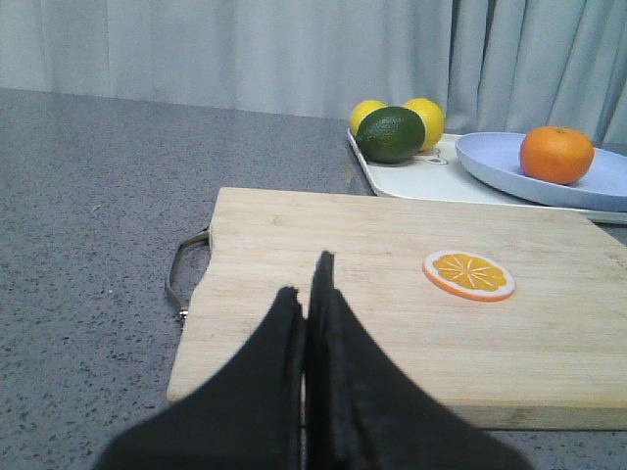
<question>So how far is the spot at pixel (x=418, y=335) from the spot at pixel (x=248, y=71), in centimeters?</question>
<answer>around 57.3 cm</answer>
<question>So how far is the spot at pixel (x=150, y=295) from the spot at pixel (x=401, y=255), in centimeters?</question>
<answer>around 16.5 cm</answer>
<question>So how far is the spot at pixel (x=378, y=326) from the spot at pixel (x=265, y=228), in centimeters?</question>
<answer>around 12.5 cm</answer>
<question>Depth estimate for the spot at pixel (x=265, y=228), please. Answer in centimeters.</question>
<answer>around 34.7 cm</answer>
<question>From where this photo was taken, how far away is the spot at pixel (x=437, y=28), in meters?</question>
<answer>around 0.713 m</answer>
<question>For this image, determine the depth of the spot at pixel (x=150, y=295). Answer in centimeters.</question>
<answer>around 28.4 cm</answer>
